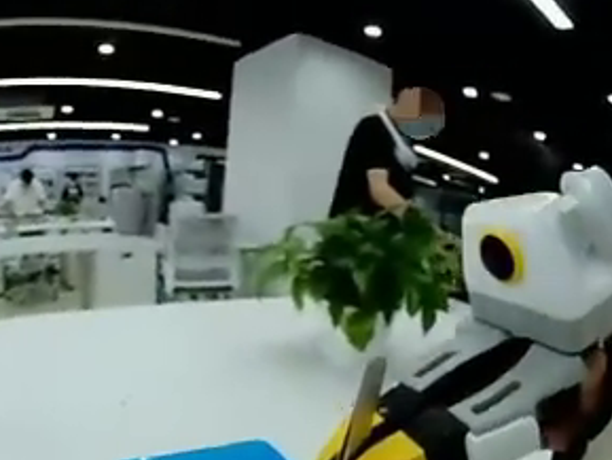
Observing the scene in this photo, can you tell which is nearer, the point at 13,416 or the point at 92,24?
the point at 13,416

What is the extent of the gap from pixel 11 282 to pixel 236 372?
4081 millimetres

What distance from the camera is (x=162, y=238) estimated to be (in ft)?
10.50

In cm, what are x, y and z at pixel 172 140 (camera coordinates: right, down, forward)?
(-179.8, -133.6, 610.1)

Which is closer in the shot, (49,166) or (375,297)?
(375,297)

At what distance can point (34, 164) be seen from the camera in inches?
190.75

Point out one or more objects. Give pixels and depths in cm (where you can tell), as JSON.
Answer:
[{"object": "standing person", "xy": [388, 149]}, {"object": "potted plant", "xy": [356, 266], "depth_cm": 75.7}]

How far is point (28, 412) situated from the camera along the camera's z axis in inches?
19.71

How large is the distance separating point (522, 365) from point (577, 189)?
83mm

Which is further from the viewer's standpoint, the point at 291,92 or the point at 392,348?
the point at 291,92

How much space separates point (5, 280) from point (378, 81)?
12.889 ft

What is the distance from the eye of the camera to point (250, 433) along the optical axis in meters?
0.54

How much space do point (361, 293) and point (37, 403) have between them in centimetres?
55.9

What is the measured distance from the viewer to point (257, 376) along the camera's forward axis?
29.21 inches

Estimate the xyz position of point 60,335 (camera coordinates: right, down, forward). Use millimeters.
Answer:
(-523, 201, 835)

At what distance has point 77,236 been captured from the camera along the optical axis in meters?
2.76

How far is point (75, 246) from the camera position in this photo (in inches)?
100.41

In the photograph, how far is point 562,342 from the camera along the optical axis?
0.17 metres
